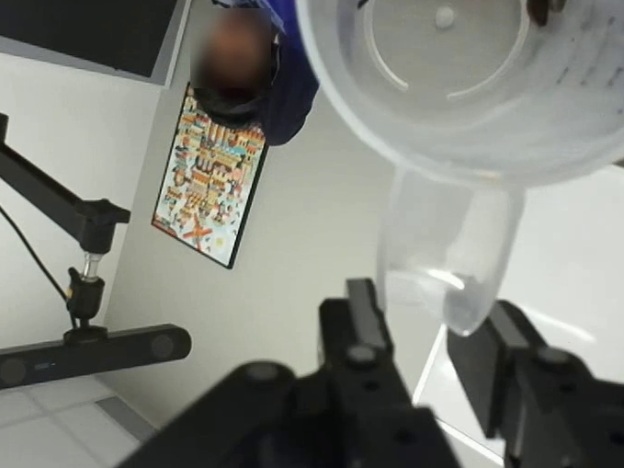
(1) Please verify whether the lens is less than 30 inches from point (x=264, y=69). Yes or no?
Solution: No.
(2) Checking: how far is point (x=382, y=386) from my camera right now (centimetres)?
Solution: 11.7 centimetres.
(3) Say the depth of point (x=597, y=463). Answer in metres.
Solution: 0.093 metres.
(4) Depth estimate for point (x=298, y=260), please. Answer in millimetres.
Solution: 2971 millimetres.
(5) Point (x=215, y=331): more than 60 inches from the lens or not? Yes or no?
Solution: Yes.
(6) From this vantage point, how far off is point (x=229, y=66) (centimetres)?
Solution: 163.2 centimetres.
